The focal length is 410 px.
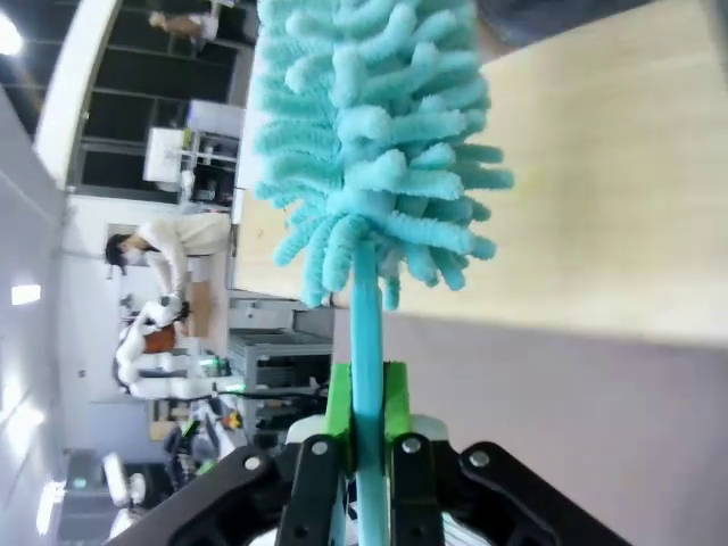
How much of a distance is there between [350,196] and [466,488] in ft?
0.266

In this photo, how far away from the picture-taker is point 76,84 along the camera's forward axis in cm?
469.3

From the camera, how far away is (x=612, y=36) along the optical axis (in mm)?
187

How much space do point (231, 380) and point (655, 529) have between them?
2.223 metres

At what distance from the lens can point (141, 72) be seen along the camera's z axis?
17.512 ft

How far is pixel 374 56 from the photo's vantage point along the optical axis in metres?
0.103

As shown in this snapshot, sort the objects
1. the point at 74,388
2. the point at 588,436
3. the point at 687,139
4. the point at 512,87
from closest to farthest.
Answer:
1. the point at 687,139
2. the point at 512,87
3. the point at 588,436
4. the point at 74,388

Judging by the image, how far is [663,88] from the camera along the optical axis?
16.5 cm

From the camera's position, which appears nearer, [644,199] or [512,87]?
[644,199]

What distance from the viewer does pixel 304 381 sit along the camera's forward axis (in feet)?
8.344

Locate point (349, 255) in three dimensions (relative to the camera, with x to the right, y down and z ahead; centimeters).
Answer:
(-0.4, -0.7, 11.1)

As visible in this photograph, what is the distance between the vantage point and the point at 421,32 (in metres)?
0.103

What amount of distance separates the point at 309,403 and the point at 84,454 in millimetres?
5026

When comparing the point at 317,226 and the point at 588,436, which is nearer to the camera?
the point at 317,226

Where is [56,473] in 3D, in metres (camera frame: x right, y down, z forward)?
(-4.448, 2.767, 4.240)

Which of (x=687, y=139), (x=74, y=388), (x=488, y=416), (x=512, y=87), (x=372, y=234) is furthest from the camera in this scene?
(x=74, y=388)

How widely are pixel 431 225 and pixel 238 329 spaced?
9.843ft

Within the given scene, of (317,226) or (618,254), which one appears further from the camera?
(618,254)

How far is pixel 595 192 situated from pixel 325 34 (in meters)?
0.180

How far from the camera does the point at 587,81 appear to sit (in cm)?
20.7

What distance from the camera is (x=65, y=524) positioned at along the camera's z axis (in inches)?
136.61

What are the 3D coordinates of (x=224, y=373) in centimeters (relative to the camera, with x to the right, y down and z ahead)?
(-85.1, 55.8, 236.0)

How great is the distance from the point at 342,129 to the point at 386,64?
0.94 inches
